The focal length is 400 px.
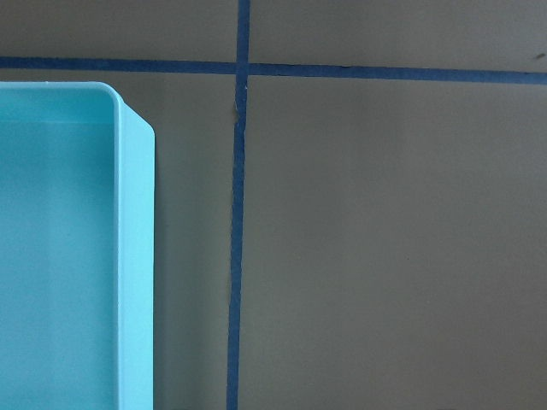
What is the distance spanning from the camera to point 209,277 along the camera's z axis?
35.9cm

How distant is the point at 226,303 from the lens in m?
0.36

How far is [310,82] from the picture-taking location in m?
0.35

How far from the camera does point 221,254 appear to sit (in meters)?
0.36

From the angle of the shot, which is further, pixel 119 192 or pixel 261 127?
pixel 261 127

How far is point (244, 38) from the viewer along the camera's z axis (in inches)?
13.79

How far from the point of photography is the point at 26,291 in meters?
0.35

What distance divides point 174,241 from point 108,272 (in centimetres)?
6.5

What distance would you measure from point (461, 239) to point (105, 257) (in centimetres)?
32.1

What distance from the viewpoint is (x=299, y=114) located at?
353 millimetres

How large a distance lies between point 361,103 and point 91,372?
0.34 meters

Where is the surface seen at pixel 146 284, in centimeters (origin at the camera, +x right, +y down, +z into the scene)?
(-10.6, 6.8, 32.9)

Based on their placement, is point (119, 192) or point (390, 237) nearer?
point (119, 192)

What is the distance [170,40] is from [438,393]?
0.40 m

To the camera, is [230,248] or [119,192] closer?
[119,192]

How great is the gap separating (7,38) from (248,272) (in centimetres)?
29.9

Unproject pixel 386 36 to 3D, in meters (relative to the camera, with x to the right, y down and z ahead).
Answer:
(0.100, -0.149, 0.351)

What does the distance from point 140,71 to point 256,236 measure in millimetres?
180

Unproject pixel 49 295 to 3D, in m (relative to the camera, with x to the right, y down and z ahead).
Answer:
(-0.202, 0.083, 0.355)

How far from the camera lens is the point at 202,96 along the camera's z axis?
352mm

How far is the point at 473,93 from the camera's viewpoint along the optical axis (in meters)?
0.35
